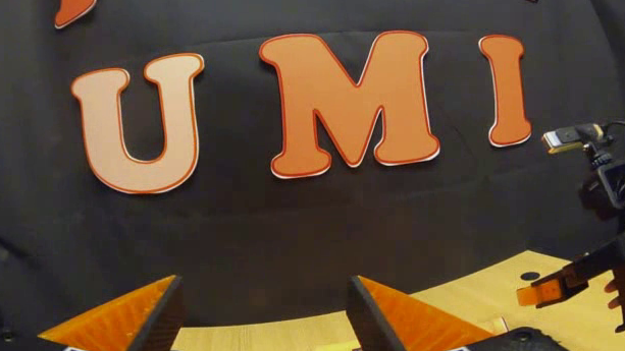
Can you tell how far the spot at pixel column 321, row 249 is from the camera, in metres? Around 0.713 metres.
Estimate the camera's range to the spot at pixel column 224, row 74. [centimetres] Around 63.2 centimetres.
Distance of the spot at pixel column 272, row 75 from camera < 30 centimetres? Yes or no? No.
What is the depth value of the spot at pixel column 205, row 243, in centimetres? Around 67.4 centimetres.
